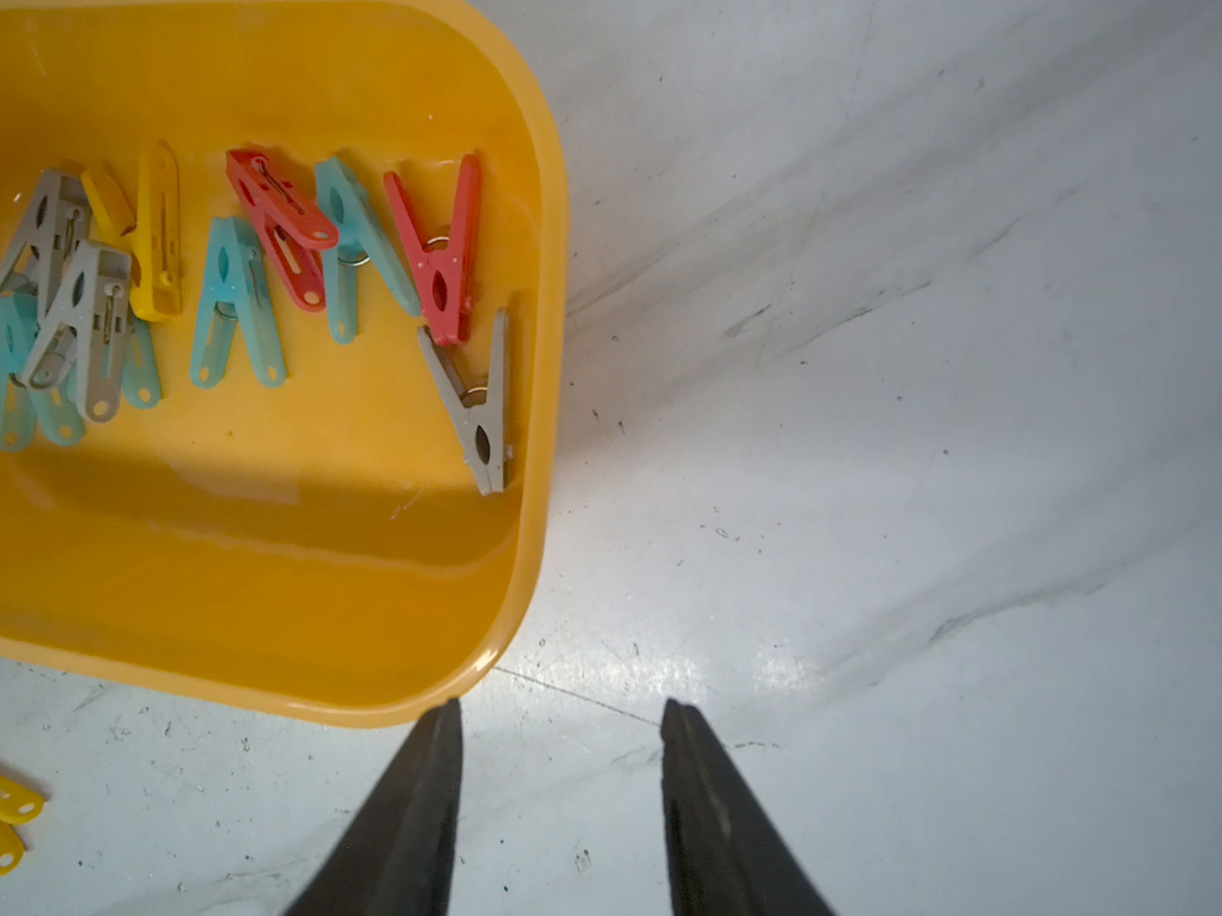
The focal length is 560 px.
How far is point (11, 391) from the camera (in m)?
0.21
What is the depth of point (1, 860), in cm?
24.2
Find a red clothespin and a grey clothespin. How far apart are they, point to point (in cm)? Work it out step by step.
Red clothespin: pixel (292, 225), depth ≈ 18.2 cm
Grey clothespin: pixel (83, 335), depth ≈ 18.9 cm
Gap in the image plane ≈ 8.2 cm
Depth gap = 18.9 - 18.2 = 0.7 cm
Total distance = sqrt(gap in the image plane^2 + depth gap^2) = sqrt(8.2^2 + 0.7^2) = 8.2 cm
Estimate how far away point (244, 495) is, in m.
0.21
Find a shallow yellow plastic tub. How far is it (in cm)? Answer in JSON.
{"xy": [264, 552], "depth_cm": 20.5}
